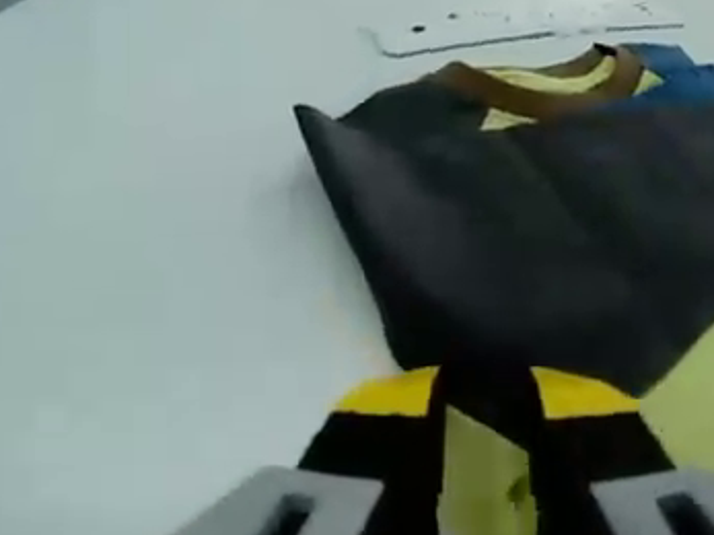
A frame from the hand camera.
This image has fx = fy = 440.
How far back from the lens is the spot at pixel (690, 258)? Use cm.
13.8 cm
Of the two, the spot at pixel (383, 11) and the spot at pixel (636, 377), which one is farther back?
the spot at pixel (383, 11)
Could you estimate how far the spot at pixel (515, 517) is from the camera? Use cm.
10.5 cm
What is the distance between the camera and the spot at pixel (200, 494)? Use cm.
12.3 cm
